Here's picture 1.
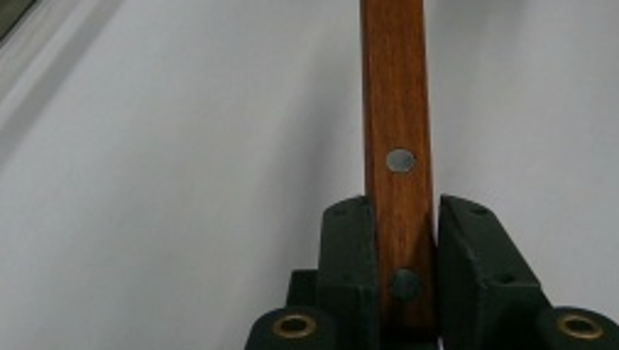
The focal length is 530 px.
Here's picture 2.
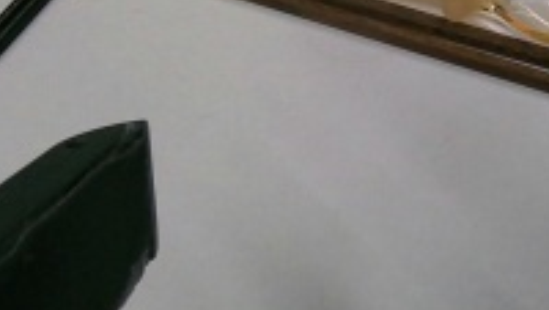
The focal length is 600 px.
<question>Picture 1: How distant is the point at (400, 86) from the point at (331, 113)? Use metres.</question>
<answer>0.09</answer>
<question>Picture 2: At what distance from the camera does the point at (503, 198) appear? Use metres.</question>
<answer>0.15</answer>
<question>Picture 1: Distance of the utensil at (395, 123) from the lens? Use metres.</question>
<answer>0.10</answer>
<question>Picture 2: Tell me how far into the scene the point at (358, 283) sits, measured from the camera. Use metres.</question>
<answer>0.15</answer>
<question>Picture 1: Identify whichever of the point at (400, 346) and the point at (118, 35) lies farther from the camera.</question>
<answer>point at (118, 35)</answer>
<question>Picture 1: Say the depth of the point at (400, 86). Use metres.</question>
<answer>0.10</answer>
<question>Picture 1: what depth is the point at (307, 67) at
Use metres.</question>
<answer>0.20</answer>
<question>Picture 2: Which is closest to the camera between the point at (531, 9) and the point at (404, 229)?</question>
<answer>point at (404, 229)</answer>
